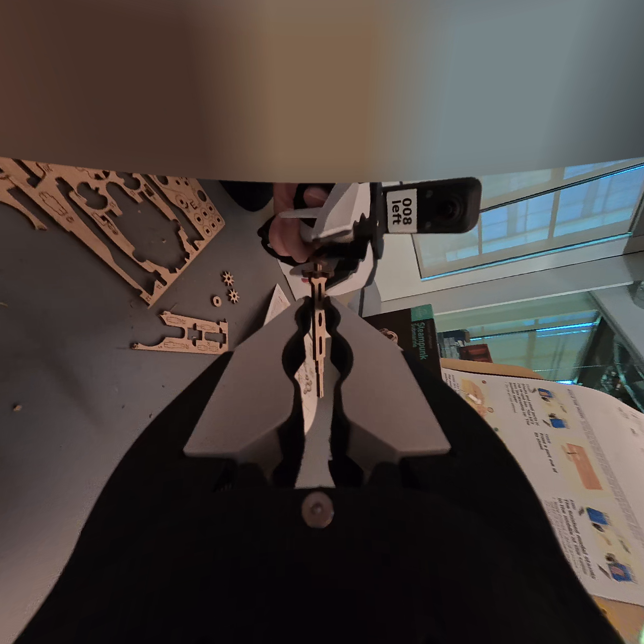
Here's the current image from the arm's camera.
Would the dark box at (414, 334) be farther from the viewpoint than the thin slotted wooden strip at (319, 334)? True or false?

True.

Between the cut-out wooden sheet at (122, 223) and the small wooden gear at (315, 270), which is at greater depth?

cut-out wooden sheet

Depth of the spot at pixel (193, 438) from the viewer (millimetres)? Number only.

67

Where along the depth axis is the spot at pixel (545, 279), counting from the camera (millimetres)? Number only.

3059

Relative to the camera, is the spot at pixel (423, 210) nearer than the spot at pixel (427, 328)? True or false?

True.

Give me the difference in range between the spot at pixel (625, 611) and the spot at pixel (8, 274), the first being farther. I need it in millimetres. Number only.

161

